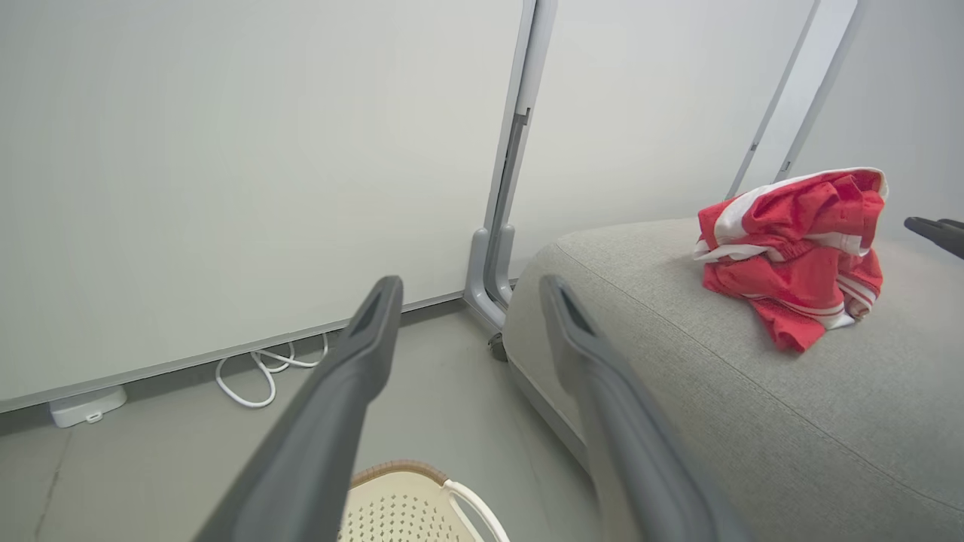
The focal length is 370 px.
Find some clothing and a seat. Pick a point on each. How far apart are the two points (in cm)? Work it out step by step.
Clothing: pixel (798, 257), depth ≈ 39.1 cm
Seat: pixel (715, 392), depth ≈ 36.6 cm
Offset in the image plane ≈ 17.5 cm
Depth offset = 39.1 - 36.6 = 2.5 cm
Total distance = √(offset in the image plane² + depth offset²) = √(17.5² + 2.5²) = 17.7 cm
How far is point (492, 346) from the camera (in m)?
0.81
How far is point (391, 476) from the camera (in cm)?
40.7
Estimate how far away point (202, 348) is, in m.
0.59
